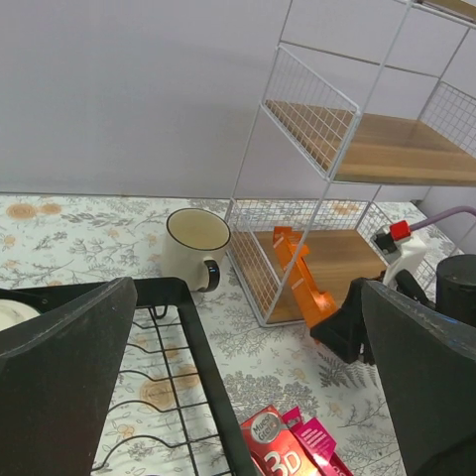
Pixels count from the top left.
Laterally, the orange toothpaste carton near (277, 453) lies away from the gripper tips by 1.0 inches to the right.
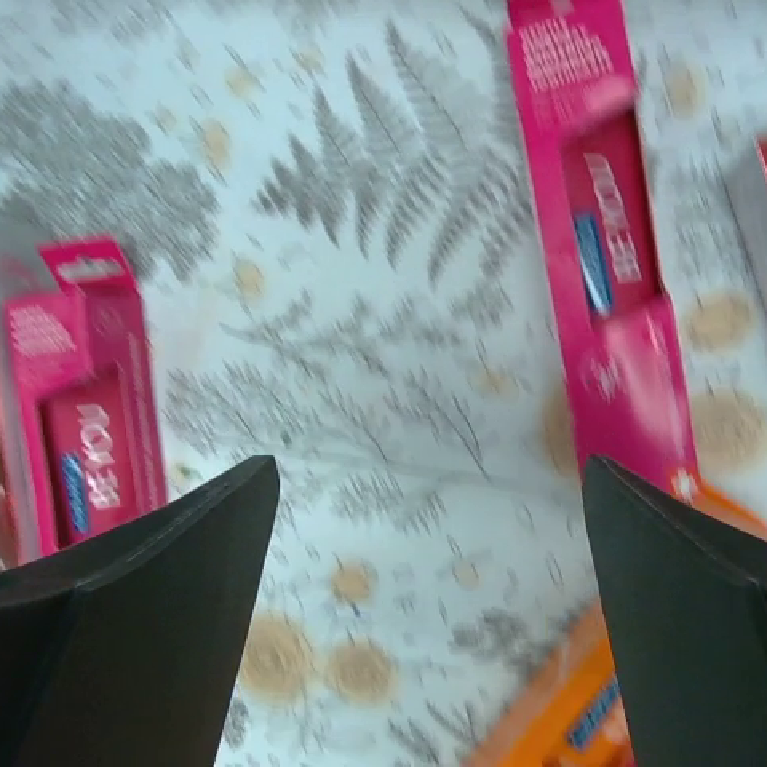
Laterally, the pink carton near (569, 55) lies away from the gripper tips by 1.7 inches to the right.
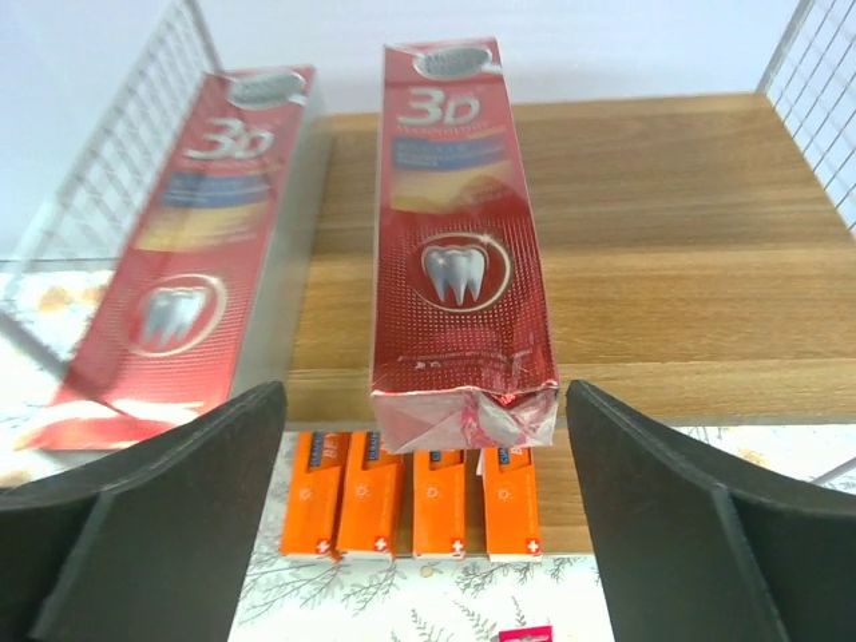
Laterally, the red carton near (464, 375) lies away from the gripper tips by 0.5 inches to the right.
